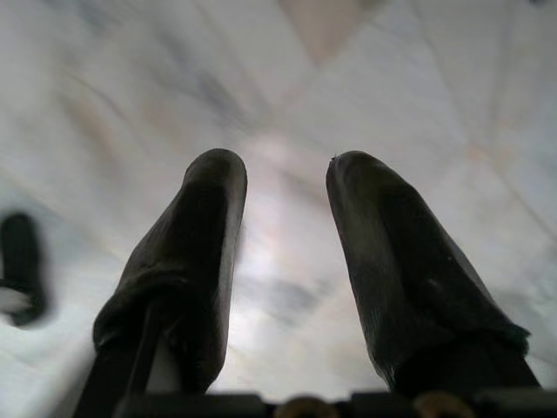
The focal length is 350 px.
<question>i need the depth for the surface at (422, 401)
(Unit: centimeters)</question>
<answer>6.3 cm</answer>
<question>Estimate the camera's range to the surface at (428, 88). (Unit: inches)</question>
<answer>31.0 in</answer>
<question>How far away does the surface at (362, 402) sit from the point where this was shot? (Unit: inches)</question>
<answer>2.4 in</answer>
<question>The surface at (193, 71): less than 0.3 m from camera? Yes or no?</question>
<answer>No</answer>
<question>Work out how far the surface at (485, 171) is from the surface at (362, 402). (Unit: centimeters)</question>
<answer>88.0 cm</answer>
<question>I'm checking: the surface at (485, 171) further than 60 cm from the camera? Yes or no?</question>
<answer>Yes</answer>
